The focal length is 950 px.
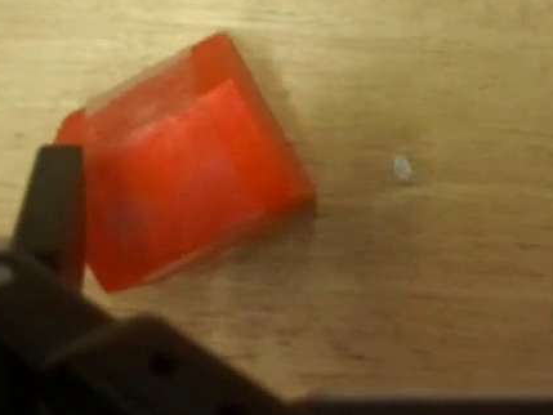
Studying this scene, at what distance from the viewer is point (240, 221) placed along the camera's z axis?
16.7cm

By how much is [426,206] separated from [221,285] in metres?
0.046

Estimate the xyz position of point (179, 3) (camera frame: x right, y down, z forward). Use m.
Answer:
(-0.020, -0.042, 0.190)

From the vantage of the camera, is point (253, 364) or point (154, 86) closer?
point (154, 86)

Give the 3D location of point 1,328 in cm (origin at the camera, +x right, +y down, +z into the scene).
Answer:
(-3.0, 1.3, 10.4)

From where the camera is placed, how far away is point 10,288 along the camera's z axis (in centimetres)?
11.0

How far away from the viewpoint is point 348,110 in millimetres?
193

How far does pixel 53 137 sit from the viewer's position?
198 millimetres

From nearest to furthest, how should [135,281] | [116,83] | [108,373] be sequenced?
[108,373] < [135,281] < [116,83]

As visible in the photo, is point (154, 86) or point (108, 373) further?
point (154, 86)

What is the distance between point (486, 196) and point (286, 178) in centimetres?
4.8

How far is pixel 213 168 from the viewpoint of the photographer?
16.5 centimetres

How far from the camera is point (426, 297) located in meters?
0.202

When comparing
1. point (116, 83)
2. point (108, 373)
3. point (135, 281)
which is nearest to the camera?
point (108, 373)

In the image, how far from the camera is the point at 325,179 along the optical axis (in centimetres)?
19.7

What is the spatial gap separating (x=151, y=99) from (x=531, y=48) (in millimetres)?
75

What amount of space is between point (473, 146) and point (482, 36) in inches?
0.86

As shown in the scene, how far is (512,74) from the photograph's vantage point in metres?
0.190

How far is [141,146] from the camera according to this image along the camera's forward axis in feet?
0.539

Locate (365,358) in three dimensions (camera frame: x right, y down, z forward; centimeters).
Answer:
(1.8, 3.1, 20.6)

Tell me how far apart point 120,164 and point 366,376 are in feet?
0.247

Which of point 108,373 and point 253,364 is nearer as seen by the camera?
point 108,373

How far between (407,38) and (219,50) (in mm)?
38
